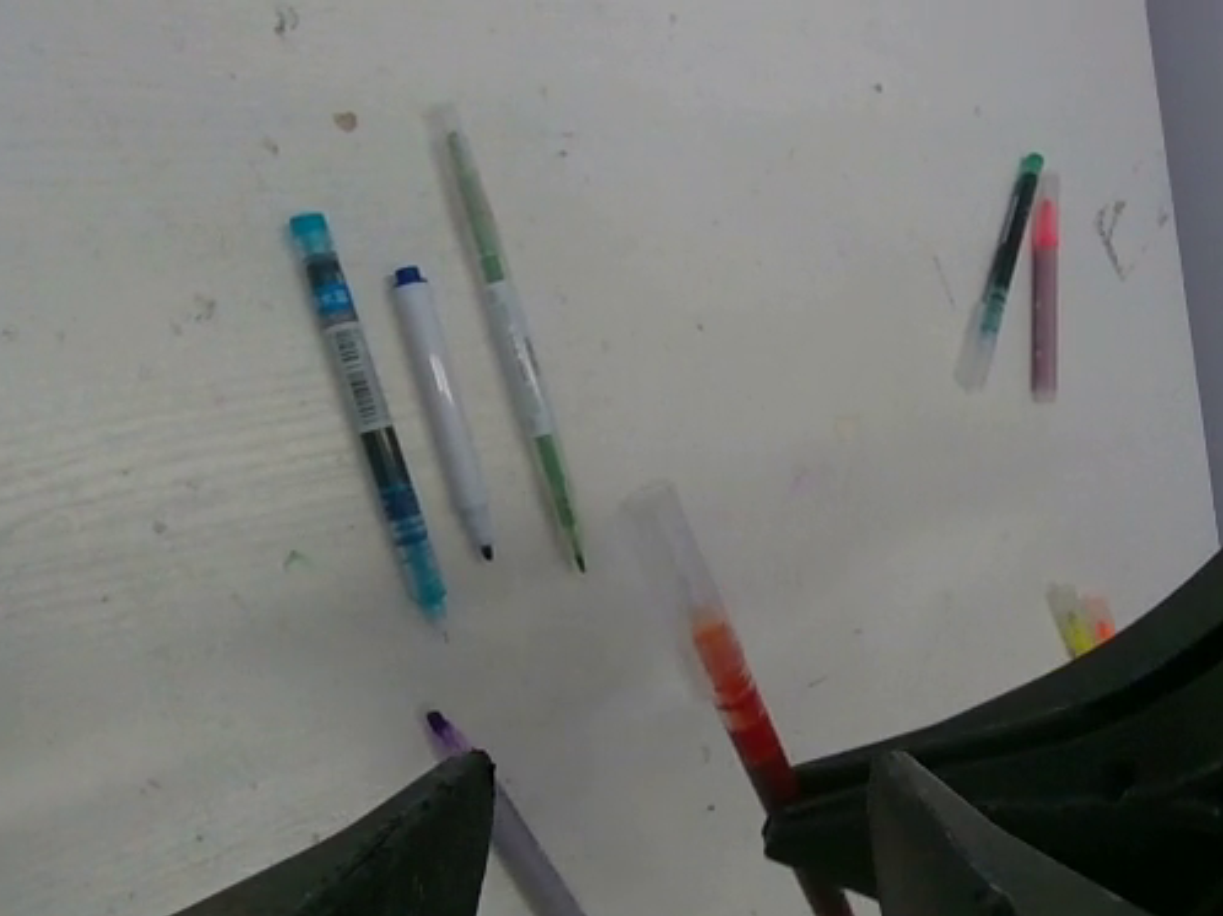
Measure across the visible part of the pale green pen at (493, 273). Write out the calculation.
Physical size ~ 14.4 cm
Edge pixels: (448, 108), (574, 562)
Size in the image = sqrt((574 - 448)**2 + (562 - 108)**2) = 471 px
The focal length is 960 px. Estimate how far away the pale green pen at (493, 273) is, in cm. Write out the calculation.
Depth = focal length * physical size / size in the image = 960 * 14.4 / 471 = 29.4 cm
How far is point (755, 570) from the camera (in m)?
0.368
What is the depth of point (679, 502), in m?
0.344
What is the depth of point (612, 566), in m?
0.325
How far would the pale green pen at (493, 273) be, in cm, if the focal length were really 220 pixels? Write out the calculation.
Depth = focal length * physical size / size in the image = 220 * 14.4 / 471 = 6.7 cm
